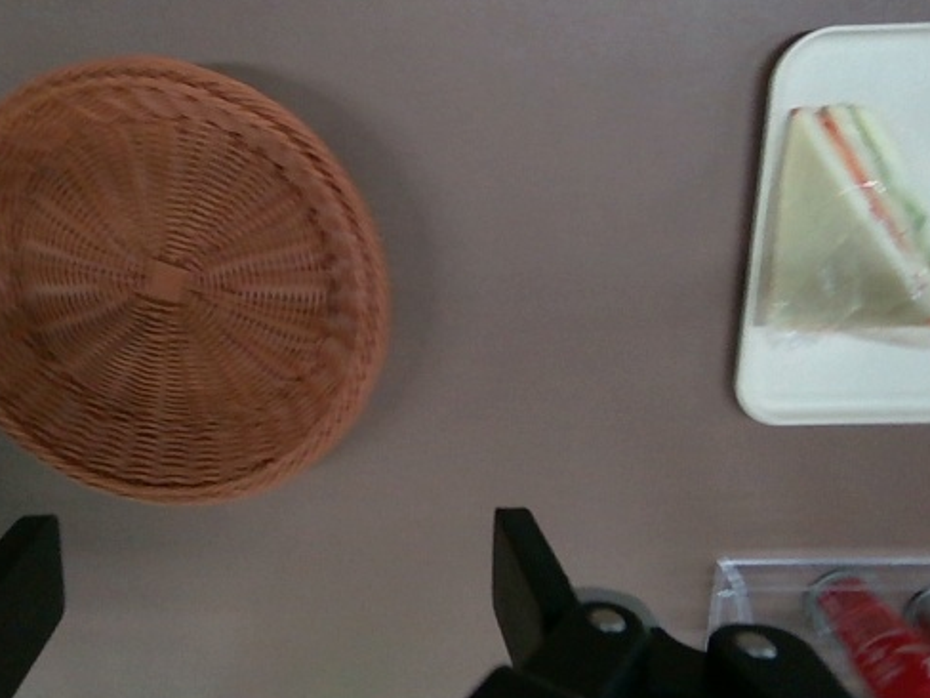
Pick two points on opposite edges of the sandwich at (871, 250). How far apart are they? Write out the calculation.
Actual size ~ 14.2 cm
Endpoints: (871, 115), (871, 327)
Size in the image = 327 - 115 = 212 px
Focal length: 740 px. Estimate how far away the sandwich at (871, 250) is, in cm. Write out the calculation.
Depth = focal length * actual size / size in the image = 740 * 14.2 / 212 = 49.6 cm
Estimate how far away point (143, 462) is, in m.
0.516
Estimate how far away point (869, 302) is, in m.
0.492
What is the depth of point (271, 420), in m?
0.509
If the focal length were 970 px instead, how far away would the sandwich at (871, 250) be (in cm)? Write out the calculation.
Depth = focal length * actual size / size in the image = 970 * 14.2 / 212 = 65.0 cm
